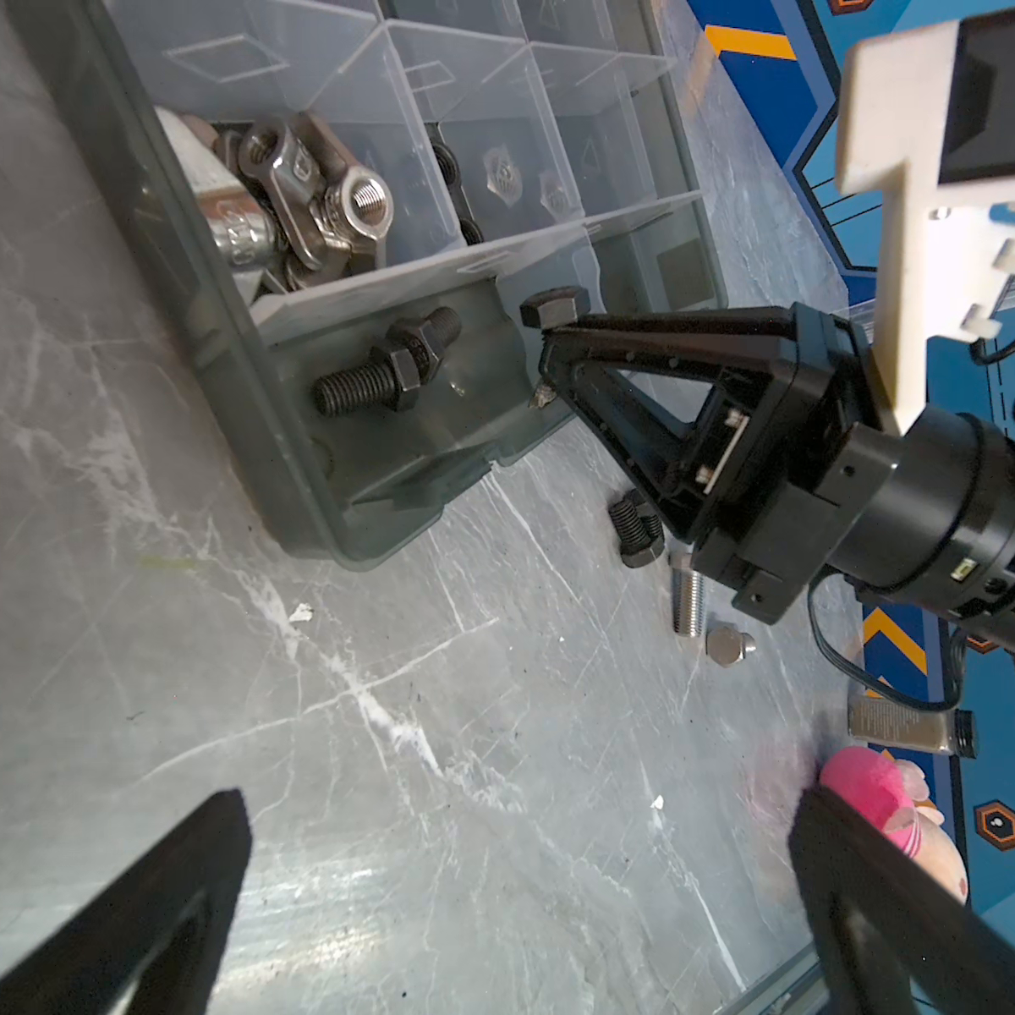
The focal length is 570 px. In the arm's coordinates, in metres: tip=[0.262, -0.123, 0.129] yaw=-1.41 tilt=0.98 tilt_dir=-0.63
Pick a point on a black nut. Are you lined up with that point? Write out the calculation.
Black nut: at (388, 353)
Spot straight below the gripper: (234, 724)
Error right in the image ≈ 0.034 m
Error up in the image ≈ 0.114 m
Image right, in the arm's axes = (cos(yaw), sin(yaw)) = (cos(-1.41), sin(-1.41)) = (0.160, -0.987)
Image up, in the arm's axes = (-sin(yaw), cos(yaw)) = (0.987, 0.160)
Move = error right × image right + error up × image up = 0.034 × (0.160, -0.987) + 0.114 × (0.987, 0.160) = (0.118, -0.015) m
Target = tip + move = (0.262, -0.123) + (0.118, -0.015) = (0.380, -0.138) m
Length of the move = √(0.118² + (-0.015)²) = 0.119 m
Lined up (within 0.02 m)? 0.119 ≥ 0.02, so no
